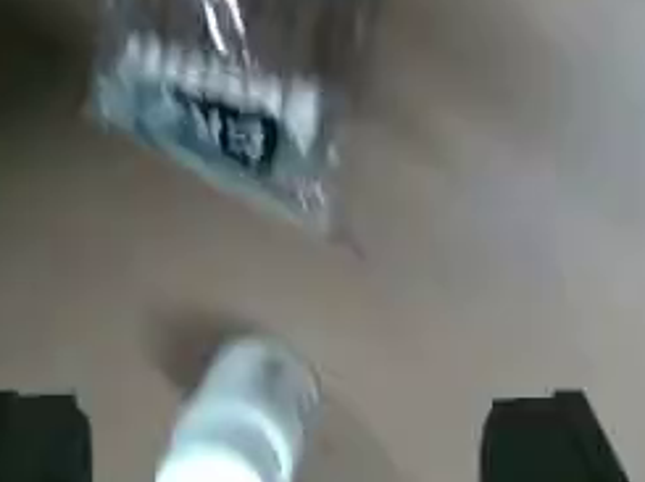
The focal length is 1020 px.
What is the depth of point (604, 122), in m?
0.272
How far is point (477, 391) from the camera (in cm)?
29.5
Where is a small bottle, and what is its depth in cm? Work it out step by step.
Location: (235, 446)
Edge pixels: (179, 420), (294, 477)
Size in the image = √((294 − 179)² + (477 − 420)²) = 128 px
Physical size ≈ 3.3 cm
Depth = focal length × physical size ÷ size in the image = 1020 × 3.3 ÷ 128 = 26.3 cm
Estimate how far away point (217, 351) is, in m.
0.306
